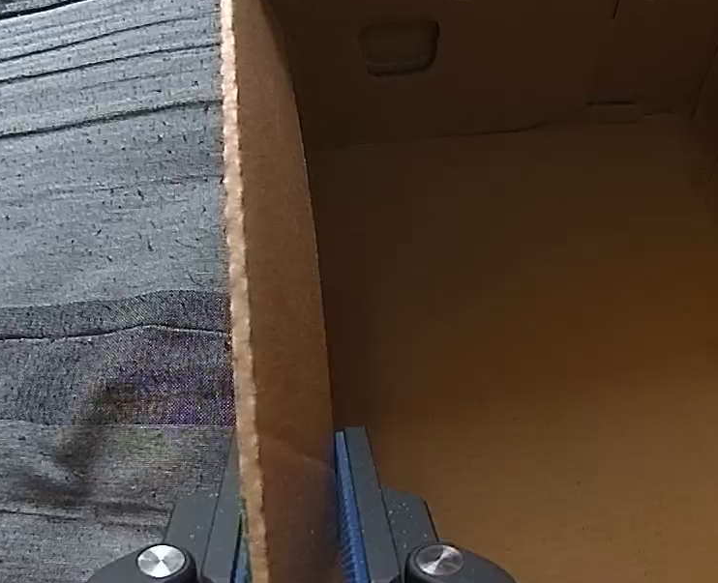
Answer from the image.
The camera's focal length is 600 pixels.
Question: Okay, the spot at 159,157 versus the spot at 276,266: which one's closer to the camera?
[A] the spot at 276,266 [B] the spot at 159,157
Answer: A

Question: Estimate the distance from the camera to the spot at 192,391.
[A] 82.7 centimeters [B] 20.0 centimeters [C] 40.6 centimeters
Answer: B

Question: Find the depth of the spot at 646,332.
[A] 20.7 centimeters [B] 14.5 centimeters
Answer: A

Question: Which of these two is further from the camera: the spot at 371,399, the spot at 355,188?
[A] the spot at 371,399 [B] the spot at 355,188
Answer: B

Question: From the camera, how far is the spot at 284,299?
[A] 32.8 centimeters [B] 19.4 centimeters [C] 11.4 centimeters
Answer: C

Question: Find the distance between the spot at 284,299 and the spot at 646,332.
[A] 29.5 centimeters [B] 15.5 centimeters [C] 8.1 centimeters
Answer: B

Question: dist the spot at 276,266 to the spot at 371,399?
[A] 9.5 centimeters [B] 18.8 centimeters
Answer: A

